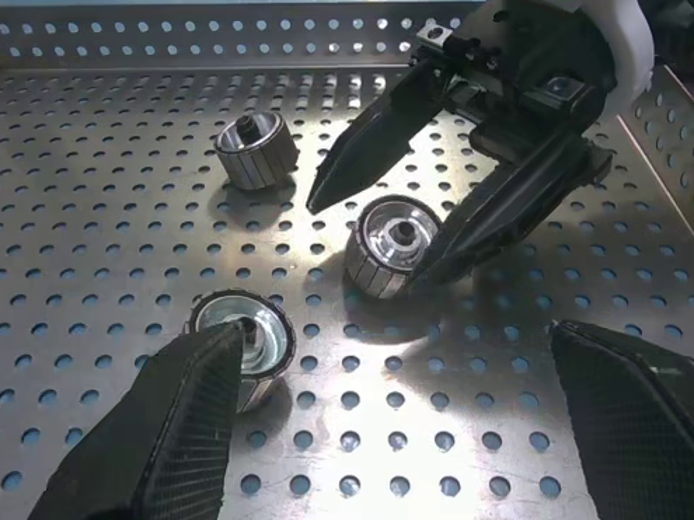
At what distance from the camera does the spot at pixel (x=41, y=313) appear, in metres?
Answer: 0.211 m.
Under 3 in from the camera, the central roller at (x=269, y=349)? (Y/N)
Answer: N.
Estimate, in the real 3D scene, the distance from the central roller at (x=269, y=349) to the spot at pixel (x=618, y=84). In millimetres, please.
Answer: 157 mm.
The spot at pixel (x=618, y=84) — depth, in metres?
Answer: 0.203 m.
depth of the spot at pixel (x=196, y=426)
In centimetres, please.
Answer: 7.5 cm.
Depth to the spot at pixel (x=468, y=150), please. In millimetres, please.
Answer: 293 mm.
